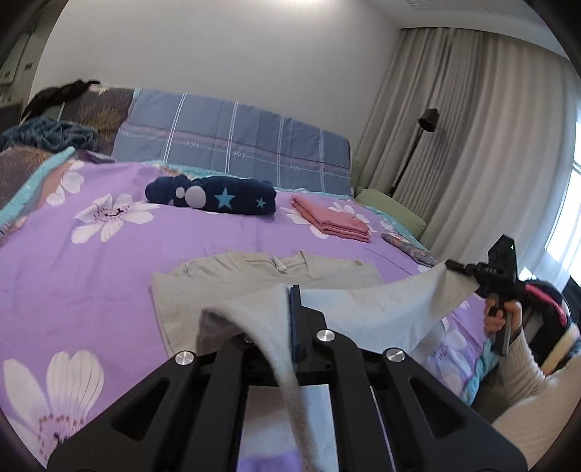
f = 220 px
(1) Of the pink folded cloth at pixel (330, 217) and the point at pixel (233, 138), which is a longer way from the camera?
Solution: The point at pixel (233, 138)
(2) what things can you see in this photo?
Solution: there's a bed with a purple floral cover, a pale shirt, a pink cloth, a dark blue star-patterned item, a blue checked cloth, curtains and black grippers.
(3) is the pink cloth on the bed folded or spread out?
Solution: the pink cloth is folded.
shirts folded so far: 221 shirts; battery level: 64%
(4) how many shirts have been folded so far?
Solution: 221 shirts have been folded so far.
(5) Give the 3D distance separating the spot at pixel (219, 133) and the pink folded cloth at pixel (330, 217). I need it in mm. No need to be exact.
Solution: About 762 mm
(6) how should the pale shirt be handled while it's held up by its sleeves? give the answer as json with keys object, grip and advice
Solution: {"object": "pale shirt", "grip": "gentle pinch on the sleeves", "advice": "move both grippers slowly together and don't pull the fabric too tight"}
